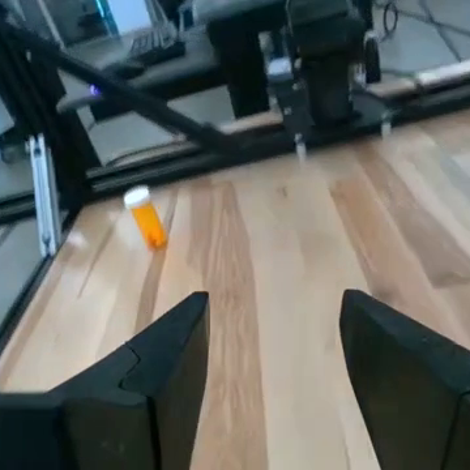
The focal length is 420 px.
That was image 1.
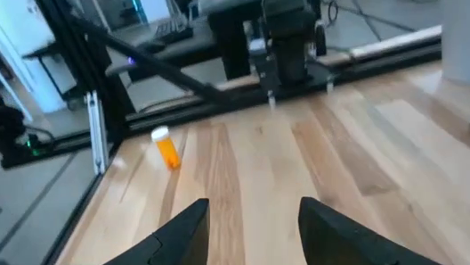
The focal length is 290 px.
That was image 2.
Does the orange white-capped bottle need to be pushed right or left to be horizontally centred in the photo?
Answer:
Right
